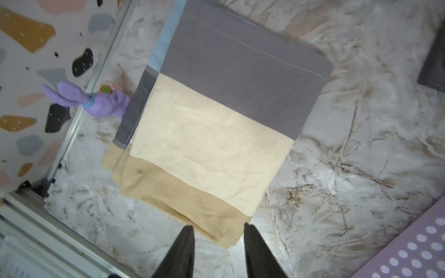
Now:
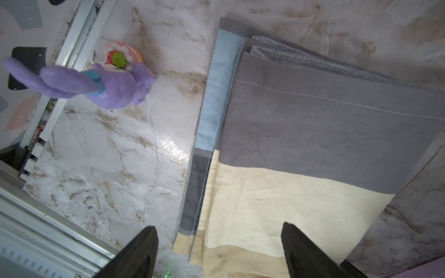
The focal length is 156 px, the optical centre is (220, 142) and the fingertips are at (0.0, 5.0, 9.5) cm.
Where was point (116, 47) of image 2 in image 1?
[104, 83]
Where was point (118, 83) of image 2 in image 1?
[103, 98]
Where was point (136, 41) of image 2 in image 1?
[119, 81]
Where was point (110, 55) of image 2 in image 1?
[101, 87]
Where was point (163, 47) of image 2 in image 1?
[136, 81]
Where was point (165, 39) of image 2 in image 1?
[136, 76]
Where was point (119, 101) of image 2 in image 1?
[104, 109]
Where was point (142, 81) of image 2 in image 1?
[121, 100]
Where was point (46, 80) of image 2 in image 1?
[59, 90]
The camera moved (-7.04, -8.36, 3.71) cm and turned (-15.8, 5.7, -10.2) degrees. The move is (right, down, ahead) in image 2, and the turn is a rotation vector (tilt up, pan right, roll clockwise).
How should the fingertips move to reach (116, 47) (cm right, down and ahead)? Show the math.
Same point in image 1: (104, 83)
Lens distortion: small
With the camera's turn undone = (104, 83) rotated by (15.8, -5.7, 10.2) degrees = (72, -12)
Parallax in y = -12 - 47 = -59 px
Pixels from centre = -12 - 142 = -154 px
Depth = (focal length · move down - pixels from centre · move ahead) / parallax = (156 · (-8.36) - (-154) · 3.71) / (-59) = (-1304.16 - (-571.34)) / (-59) = -732.82 / (-59) = 12.4 cm
Right of the camera ≈ -8.3 cm
Down from the camera ≈ -7.1 cm
Offset = (right, down, depth) - fingertips = (-8.3, -7.1, 12.4) - (0.0, 5.0, 9.5) = (-8.3, -12.1, 2.9) cm
Would the fingertips close on that exact spot? no
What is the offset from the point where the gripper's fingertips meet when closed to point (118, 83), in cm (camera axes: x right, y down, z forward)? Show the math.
Same point in image 1: (103, 98)
Lens distortion: small
With the camera's turn undone = (103, 98) rotated by (15.8, -5.7, 10.2) degrees = (71, 11)
Parallax in y = 11 - 83 = -72 px
Pixels from centre = 11 - 142 = -131 px
Depth = (focal length · move down - pixels from centre · move ahead) / parallax = (156 · (-8.36) - (-131) · 3.71) / (-72) = (-1304.16 - (-486.01)) / (-72) = -818.15 / (-72) = 11.4 cm
Right of the camera ≈ -7.5 cm
Down from the camera ≈ -4.0 cm
Offset = (right, down, depth) - fingertips = (-7.5, -4.0, 11.4) - (0.0, 5.0, 9.5) = (-7.5, -9.0, 1.9) cm
Would the fingertips close on that exact spot? no
